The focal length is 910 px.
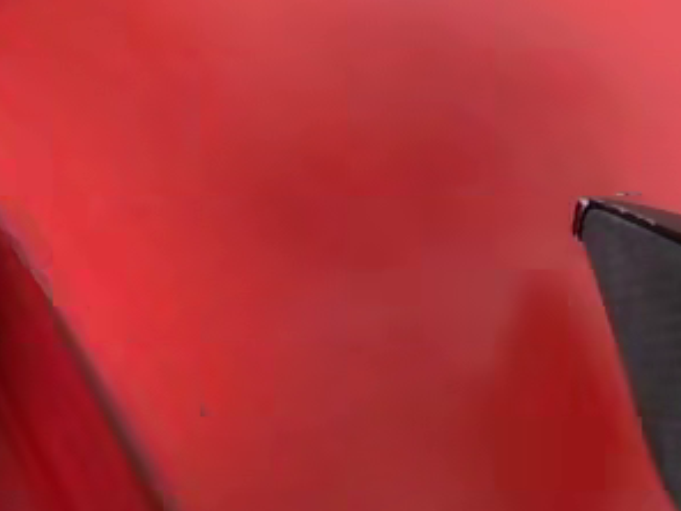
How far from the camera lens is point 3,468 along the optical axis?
89mm

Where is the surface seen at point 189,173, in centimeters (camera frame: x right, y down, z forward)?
(-1.7, -0.9, 10.4)

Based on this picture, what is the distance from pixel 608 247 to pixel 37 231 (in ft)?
0.197

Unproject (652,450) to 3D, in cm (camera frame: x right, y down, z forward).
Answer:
(2.9, 1.8, 9.2)

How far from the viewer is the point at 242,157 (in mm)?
105

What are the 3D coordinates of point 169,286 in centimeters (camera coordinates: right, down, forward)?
(-1.9, 0.3, 9.9)

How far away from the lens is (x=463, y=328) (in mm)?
96

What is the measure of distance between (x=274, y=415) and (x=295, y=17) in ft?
0.168

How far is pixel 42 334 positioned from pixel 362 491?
0.037 m

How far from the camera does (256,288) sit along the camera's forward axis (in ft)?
0.327

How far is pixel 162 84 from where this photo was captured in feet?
0.353

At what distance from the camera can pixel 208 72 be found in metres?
0.109

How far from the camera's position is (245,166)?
10.5 cm

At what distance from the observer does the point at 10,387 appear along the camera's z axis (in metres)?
0.094

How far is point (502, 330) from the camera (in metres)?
0.096
